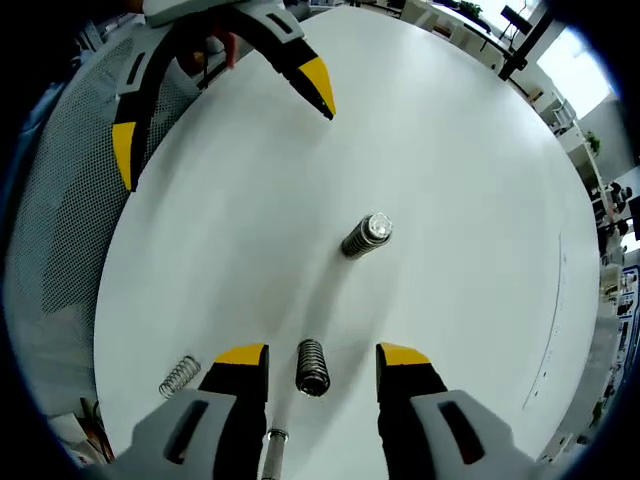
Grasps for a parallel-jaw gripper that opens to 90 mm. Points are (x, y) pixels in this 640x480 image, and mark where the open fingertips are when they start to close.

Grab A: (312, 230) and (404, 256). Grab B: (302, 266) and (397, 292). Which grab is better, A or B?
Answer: A

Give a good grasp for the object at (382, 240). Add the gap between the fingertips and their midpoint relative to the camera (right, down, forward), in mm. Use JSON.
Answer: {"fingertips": [[340, 215], [380, 267]], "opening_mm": 38, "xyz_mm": [21, -4, 121]}

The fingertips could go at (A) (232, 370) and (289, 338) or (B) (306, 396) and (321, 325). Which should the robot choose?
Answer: B

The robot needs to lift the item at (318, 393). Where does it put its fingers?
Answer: [[278, 363], [344, 359]]

